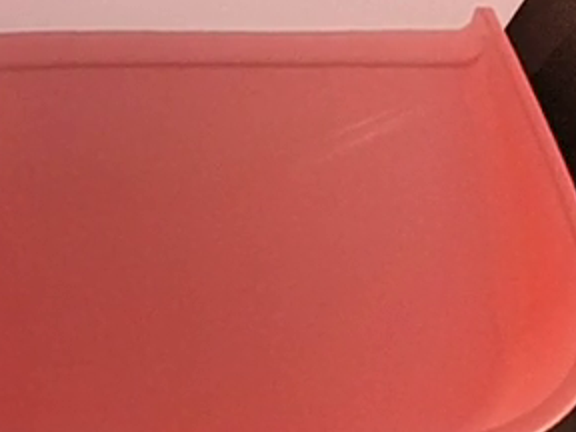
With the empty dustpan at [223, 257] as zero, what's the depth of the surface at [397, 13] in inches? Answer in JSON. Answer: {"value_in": 23.8}
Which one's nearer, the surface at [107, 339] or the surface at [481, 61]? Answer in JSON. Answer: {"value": "surface at [107, 339]"}
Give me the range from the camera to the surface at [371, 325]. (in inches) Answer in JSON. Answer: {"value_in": 5.7}
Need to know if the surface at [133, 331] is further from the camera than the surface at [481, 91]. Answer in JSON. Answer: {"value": false}
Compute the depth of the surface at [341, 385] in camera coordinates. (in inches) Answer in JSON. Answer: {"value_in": 5.5}
